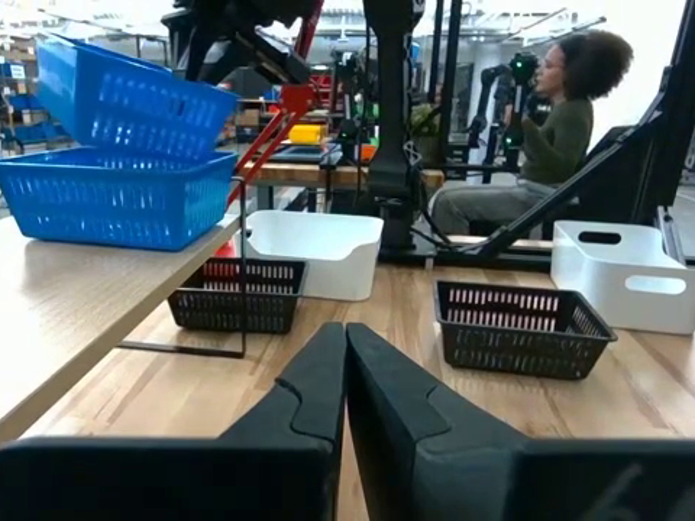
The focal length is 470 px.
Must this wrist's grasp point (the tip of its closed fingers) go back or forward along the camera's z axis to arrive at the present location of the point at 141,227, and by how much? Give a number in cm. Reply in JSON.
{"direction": "forward", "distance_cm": 21.5}

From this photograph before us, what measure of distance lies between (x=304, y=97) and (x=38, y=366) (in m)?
0.549

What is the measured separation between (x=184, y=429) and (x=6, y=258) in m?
0.185

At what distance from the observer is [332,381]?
74 mm

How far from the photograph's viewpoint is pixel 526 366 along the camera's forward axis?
1.511 feet

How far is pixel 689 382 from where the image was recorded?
47.2 centimetres

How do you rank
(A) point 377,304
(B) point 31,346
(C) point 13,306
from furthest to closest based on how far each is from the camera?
(A) point 377,304 > (C) point 13,306 > (B) point 31,346

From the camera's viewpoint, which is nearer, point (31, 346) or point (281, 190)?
point (31, 346)

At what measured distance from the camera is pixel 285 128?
0.675 meters

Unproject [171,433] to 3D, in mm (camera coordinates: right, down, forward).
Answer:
(-141, 138, 361)

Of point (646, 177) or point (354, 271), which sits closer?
point (354, 271)

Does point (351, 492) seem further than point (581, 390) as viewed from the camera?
No

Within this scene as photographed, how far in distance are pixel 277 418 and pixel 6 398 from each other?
166 mm

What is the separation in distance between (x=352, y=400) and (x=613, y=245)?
73.9 cm

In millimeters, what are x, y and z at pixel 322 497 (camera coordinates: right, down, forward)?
(-2, 18, 35)

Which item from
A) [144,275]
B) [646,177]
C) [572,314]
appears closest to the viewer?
[144,275]

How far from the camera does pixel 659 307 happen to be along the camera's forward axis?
0.556 m

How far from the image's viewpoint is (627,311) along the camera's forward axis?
0.564m

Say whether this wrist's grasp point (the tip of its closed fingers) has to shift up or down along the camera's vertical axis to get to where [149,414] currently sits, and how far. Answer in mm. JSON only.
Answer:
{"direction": "down", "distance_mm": 111}

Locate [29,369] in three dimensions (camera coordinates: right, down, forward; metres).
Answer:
(-0.135, 0.046, 0.186)

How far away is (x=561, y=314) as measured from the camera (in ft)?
1.727

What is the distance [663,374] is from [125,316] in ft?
1.640

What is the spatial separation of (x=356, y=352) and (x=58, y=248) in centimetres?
32.7

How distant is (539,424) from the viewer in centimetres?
40.1

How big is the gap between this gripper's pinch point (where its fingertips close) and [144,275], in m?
0.219

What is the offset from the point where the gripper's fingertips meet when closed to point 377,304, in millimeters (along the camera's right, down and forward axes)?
(35, 36, 496)

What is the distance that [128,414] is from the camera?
1.243ft
